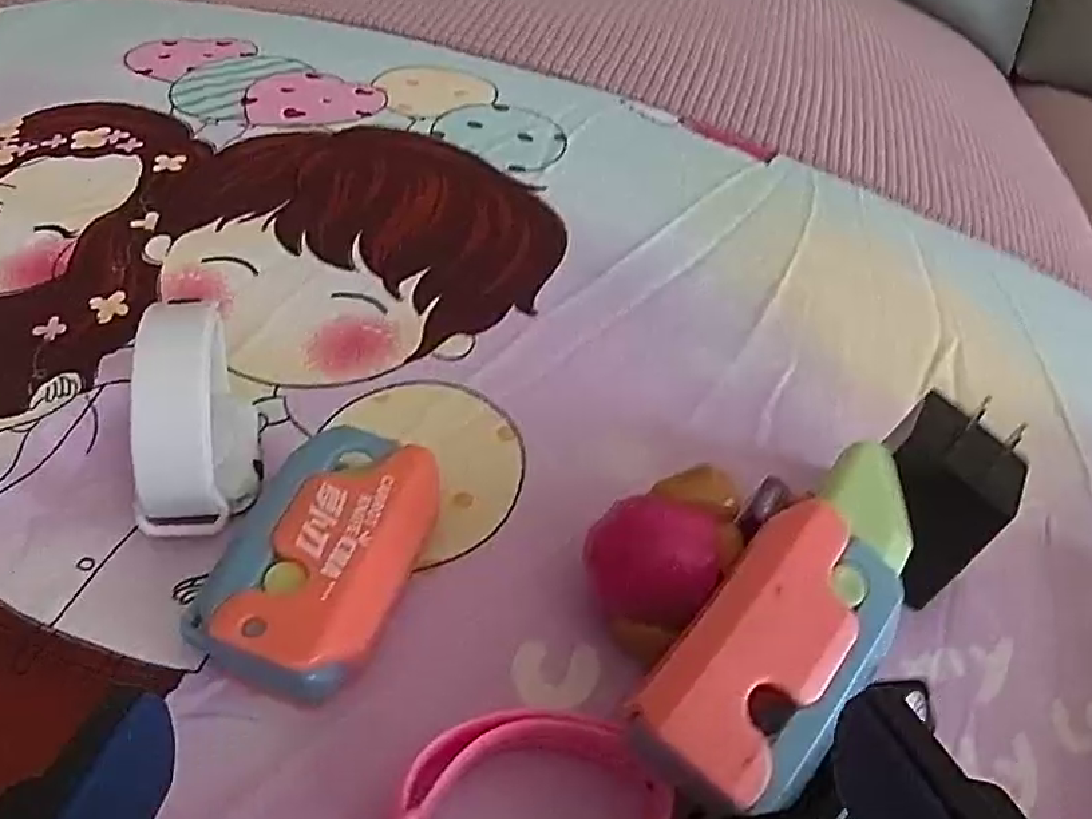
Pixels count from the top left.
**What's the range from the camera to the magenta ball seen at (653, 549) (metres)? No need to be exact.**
approximately 0.18 metres

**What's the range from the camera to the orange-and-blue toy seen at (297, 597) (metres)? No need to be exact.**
approximately 0.17 metres

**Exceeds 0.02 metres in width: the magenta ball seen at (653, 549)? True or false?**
true

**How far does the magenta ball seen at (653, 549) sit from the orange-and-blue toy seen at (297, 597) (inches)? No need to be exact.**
approximately 3 inches

